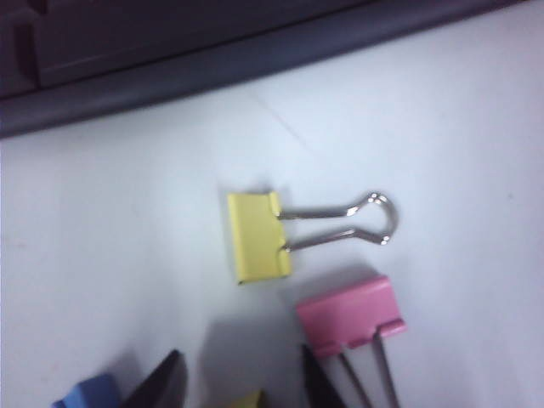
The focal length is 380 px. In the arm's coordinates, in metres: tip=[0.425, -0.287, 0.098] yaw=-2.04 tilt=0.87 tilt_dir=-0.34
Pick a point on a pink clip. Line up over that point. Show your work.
Pink clip: at (342, 318)
Where the gripper would land: (246, 358)
Offset right in the picture ≈ 0.024 m
Offset up in the picture ≈ 0.010 m
Picture right, in the arm's axes = (cos(yaw), sin(yaw)) = (cos(-2.04), sin(-2.04)) = (-0.452, -0.892)
Picture up, in the arm's axes = (-sin(yaw), cos(yaw)) = (0.892, -0.452)
Move = offset right * picture right + offset up * picture up = 0.024 * (-0.452, -0.892) + 0.010 * (0.892, -0.452) = (-0.002, -0.026) m
Goal = tip + move = (0.425, -0.287) + (-0.002, -0.026) = (0.423, -0.313) m
Distance to move = sqrt((-0.002)^2 + (-0.026)^2) = 0.026 m
Lined up already (within 0.02 m)? 0.026 >= 0.02, so no
